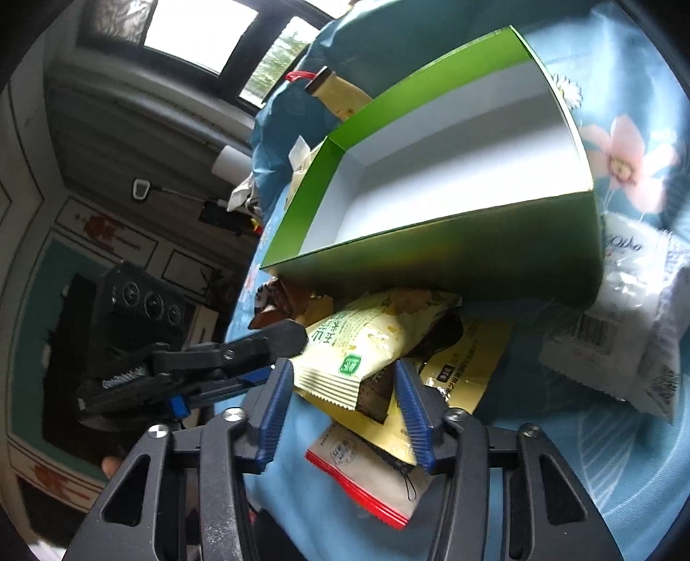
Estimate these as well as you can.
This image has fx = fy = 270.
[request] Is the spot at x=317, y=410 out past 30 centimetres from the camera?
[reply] No.
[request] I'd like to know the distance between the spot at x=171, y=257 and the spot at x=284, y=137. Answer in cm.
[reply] 212.3 centimetres.
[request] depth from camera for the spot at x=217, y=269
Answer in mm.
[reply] 2377 millimetres.
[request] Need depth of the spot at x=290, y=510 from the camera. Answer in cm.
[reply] 17.2 centimetres.
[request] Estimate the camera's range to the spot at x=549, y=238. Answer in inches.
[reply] 2.8 inches.
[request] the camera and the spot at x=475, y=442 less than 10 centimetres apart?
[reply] Yes.
